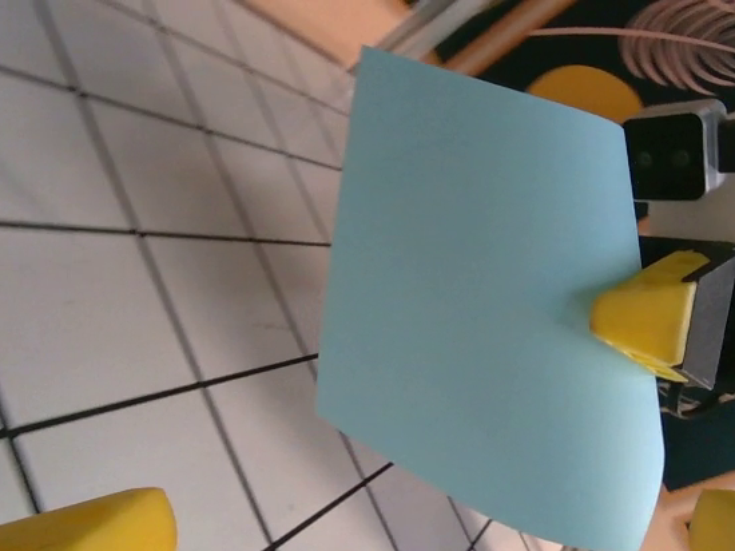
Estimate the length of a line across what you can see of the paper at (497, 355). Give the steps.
Physical size ≈ 18.5 cm
Opposite edges: (475, 507), (536, 98)
Size in pixels = √((536 − 475)² + (507 − 98)²) = 414 px
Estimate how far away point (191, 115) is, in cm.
40.9
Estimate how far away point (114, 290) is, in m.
0.283
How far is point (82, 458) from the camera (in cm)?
23.2
